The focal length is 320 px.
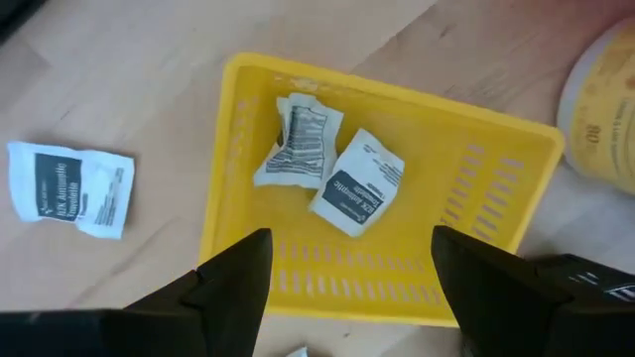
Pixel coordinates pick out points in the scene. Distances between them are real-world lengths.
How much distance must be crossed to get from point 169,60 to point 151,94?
0.02m

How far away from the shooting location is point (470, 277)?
81mm

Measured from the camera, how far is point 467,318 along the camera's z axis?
8.3cm

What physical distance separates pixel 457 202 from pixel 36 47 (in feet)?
0.77

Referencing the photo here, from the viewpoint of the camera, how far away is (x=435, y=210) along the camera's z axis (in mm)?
208

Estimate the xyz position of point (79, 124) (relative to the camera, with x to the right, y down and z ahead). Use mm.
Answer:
(-123, -29, 163)

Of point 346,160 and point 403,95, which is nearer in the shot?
point 403,95

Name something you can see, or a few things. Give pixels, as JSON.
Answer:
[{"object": "yellow tray", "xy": [243, 188]}]

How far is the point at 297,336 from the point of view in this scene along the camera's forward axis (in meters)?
0.23

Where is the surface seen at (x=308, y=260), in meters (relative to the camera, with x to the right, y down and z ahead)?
(-0.007, 0.046, 0.188)

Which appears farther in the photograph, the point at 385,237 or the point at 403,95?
the point at 385,237

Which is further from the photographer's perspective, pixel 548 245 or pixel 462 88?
pixel 548 245

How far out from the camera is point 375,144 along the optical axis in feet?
0.59

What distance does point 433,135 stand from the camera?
7.53 inches

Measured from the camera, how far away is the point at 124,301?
20.2cm

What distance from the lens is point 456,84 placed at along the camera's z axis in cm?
18.5

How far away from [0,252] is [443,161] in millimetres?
262
